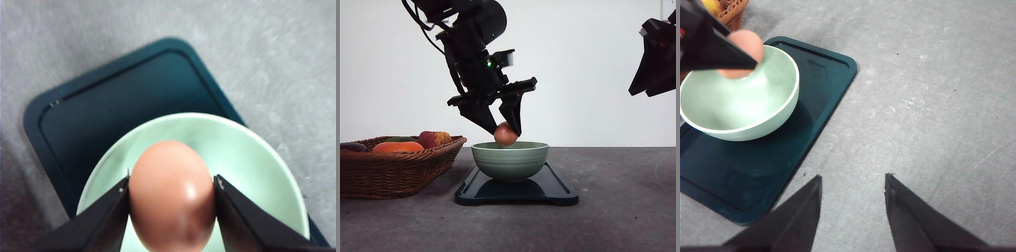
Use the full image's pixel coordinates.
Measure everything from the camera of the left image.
Input: Give the depth of the egg at pixel (172, 197) relative to the camera. Give it in inches. Leave out the unit.
Output: 4.0
Input: I want to know how far the bowl at pixel (252, 157) is from the camera. Give it in inches. Leave out the unit.
Output: 6.6
Input: Tell me the depth offset from the spot at pixel (246, 159) to the spot at pixel (197, 100). Give it in inches. Leave out the unit.
Output: 2.0
Input: depth from camera for the spot at pixel (21, 65)
Give it in inches. Leave out the unit.
Output: 8.4
Input: What's the camera depth reading for the spot at pixel (65, 226)? Give it in inches. Leave out the unit.
Output: 3.2
